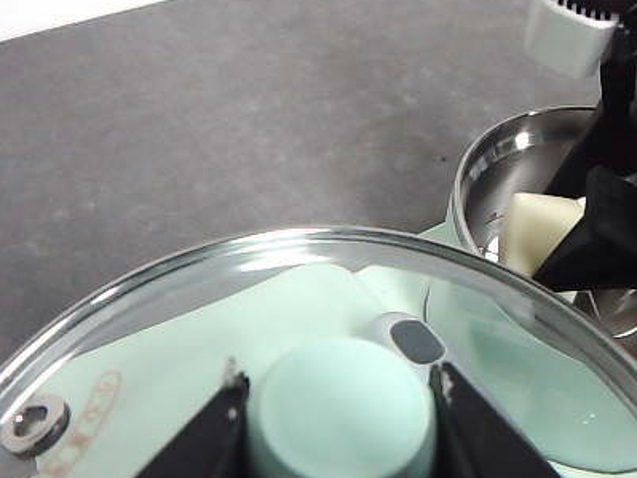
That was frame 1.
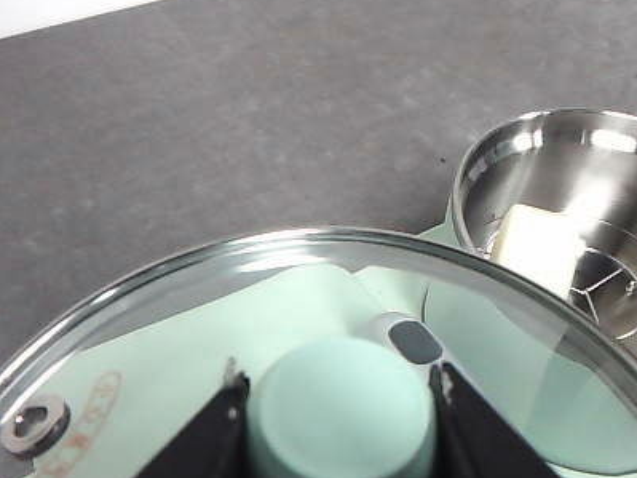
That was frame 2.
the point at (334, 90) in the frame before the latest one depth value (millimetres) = 588
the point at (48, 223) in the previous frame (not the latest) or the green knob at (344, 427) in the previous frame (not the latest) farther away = point at (48, 223) in the previous frame (not the latest)
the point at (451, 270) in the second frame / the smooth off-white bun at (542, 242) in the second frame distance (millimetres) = 177
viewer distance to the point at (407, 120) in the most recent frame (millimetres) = 571
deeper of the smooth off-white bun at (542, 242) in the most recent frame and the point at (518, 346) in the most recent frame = smooth off-white bun at (542, 242) in the most recent frame
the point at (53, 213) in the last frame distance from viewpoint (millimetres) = 491
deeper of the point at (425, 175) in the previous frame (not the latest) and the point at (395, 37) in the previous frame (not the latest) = point at (395, 37) in the previous frame (not the latest)
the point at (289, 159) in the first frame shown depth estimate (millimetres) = 534
